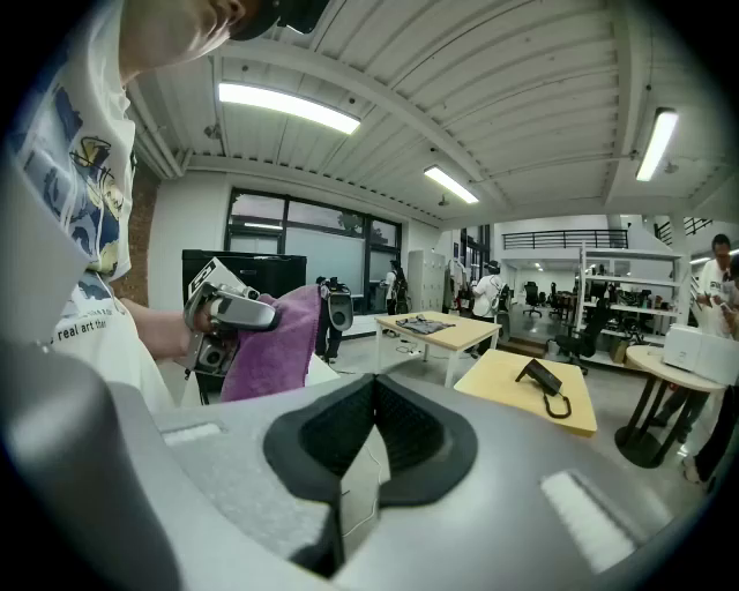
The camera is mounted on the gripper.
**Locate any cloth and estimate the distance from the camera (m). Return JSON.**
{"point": [274, 344], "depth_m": 0.14}

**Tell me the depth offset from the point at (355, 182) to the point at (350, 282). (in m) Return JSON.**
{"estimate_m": 0.66}

